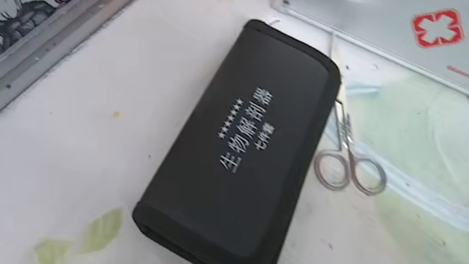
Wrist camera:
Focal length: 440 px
The breadth of the black pouch at pixel (214, 210) is about 8.1 centimetres.
The range from the camera to the black pouch at pixel (214, 210) is 25.2 centimetres.
